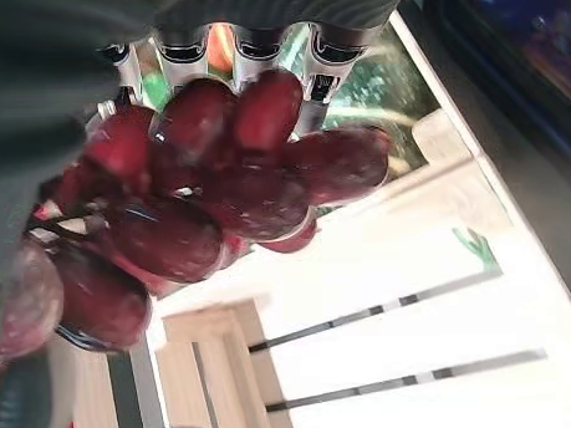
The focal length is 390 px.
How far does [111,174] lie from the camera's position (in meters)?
0.11

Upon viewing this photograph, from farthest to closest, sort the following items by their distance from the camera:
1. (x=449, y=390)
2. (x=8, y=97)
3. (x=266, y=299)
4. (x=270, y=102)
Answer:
(x=266, y=299), (x=449, y=390), (x=270, y=102), (x=8, y=97)

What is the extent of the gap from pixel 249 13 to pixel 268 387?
480 millimetres

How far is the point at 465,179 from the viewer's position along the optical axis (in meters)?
0.29

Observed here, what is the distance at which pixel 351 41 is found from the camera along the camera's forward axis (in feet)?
0.38

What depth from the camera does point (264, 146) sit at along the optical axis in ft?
0.39

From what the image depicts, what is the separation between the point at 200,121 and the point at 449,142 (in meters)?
0.23

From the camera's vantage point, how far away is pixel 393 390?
0.42 m

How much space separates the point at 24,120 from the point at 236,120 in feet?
0.24

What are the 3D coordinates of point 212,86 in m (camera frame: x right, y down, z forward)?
(-0.022, -0.038, 0.118)

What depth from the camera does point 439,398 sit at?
0.40m

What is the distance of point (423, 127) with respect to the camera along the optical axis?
31.0 cm

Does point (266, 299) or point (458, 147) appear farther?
point (266, 299)

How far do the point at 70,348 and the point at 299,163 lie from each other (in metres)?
0.11

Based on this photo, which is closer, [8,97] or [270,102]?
[8,97]

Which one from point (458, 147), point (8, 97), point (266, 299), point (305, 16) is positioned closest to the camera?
point (8, 97)

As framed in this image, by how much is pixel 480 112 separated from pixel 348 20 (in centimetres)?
23.8

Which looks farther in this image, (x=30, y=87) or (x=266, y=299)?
(x=266, y=299)

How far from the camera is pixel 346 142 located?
0.403ft

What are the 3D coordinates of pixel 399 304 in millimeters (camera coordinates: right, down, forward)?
(117, 95, 429)

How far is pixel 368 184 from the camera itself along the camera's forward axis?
0.12 m

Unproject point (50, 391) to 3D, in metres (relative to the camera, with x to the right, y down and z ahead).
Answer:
(-0.081, 0.062, 0.123)

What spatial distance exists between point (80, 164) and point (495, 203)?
0.26m
